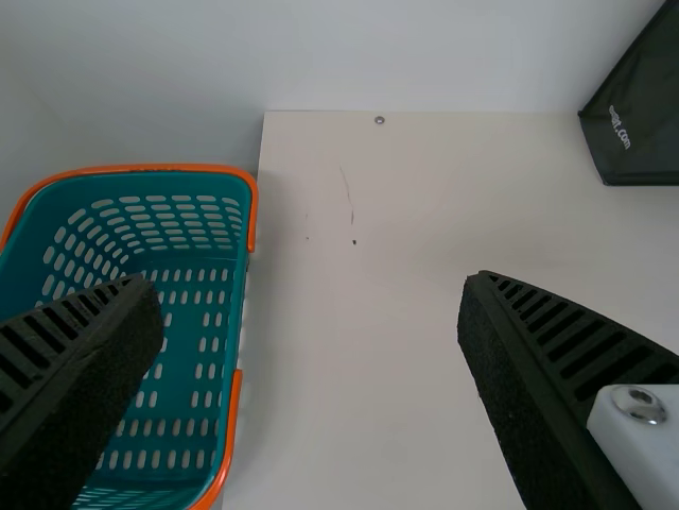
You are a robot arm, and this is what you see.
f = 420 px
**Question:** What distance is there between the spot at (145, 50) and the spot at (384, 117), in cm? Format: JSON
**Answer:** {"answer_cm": 33.4}

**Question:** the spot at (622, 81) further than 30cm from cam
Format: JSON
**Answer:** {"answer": true}

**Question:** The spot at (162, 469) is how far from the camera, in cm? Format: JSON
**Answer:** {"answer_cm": 48.8}

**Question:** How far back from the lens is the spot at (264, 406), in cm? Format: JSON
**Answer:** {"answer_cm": 42.0}

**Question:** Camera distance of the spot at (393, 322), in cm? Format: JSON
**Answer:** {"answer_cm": 46.2}

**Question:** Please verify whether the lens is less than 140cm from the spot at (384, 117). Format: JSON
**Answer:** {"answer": true}

